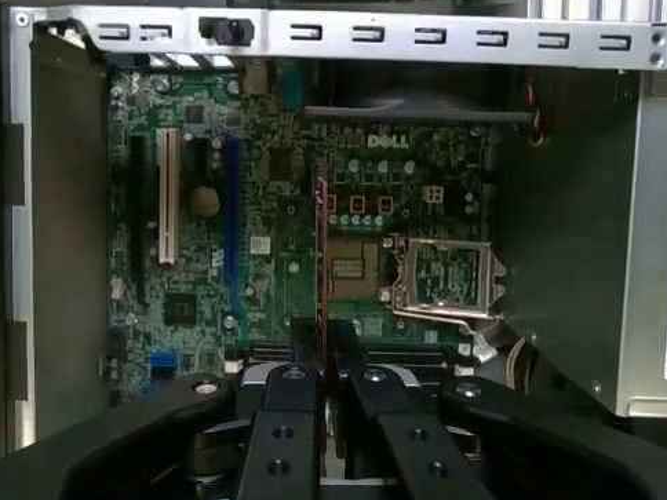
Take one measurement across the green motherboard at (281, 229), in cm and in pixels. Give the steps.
True span ≈ 24.8 cm
Edge pixels: (110, 231), (485, 227)
Span in pixels = sqrt((485 - 110)^2 + (231 - 227)^2) = 375 px
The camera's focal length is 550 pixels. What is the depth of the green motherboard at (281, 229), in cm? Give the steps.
Depth = focal length * true span / span in pixels = 550 * 24.8 / 375 = 36.4 cm
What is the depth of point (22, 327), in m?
0.212
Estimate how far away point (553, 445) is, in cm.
9.0
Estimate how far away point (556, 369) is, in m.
0.376
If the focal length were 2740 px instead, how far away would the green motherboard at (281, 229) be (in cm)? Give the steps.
Depth = focal length * true span / span in pixels = 2740 * 24.8 / 375 = 181.2 cm
